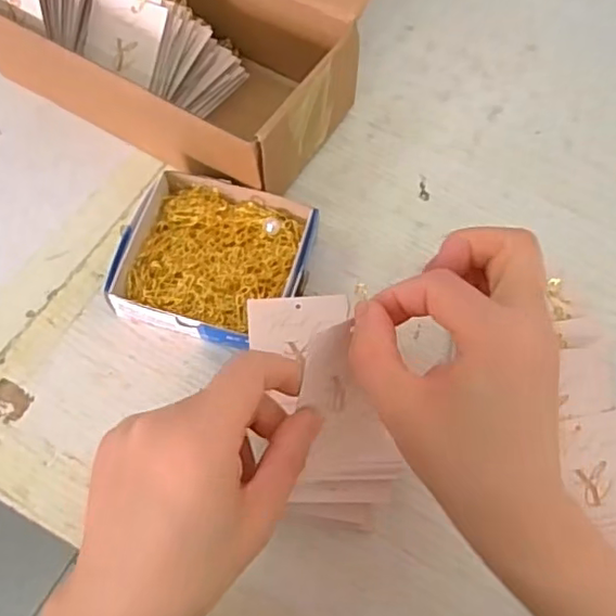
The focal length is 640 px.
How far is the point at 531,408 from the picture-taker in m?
0.241

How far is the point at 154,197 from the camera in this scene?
1.383 ft

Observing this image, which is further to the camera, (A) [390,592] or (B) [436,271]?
(A) [390,592]

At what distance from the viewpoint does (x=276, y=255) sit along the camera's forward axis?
416 millimetres

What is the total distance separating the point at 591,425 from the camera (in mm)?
364

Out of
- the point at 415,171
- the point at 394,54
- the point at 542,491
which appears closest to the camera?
the point at 542,491

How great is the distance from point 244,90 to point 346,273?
0.178m

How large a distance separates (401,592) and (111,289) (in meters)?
0.239

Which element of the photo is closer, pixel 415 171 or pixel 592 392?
pixel 592 392

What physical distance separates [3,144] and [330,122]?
244 mm

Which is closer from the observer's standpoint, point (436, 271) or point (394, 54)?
point (436, 271)

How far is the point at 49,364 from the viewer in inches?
15.60

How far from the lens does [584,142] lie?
480 millimetres

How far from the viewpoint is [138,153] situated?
18.50 inches

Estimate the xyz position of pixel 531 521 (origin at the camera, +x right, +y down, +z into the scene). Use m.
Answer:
(0.083, 0.079, 0.237)

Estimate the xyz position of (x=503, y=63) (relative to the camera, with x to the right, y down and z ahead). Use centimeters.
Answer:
(15.7, -19.7, 51.5)

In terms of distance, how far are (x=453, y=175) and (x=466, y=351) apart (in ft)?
0.841

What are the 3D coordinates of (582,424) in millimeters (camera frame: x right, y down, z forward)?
(156, 66, 363)

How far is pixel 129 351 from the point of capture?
401mm

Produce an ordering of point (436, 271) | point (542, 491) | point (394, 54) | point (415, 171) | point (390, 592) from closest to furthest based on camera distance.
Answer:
point (542, 491) → point (436, 271) → point (390, 592) → point (415, 171) → point (394, 54)

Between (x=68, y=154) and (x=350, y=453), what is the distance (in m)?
0.302

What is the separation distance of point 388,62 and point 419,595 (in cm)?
38.9

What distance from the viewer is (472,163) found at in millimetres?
467
